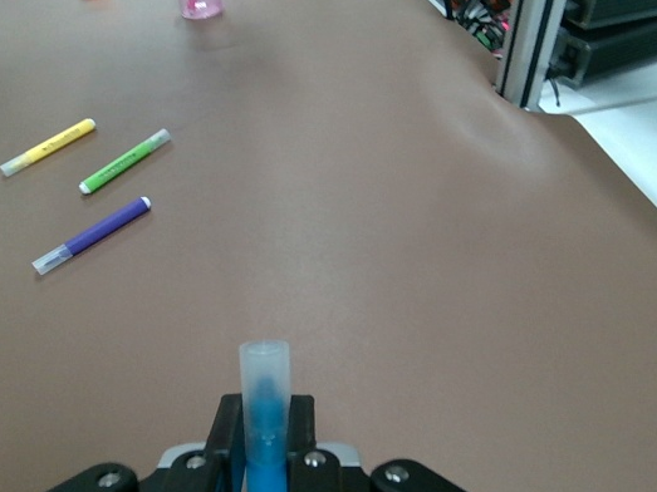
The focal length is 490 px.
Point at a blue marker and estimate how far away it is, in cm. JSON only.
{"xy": [136, 208], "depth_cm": 52.1}
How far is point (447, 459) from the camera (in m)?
0.319
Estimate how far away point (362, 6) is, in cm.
86.8
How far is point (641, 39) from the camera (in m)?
0.612
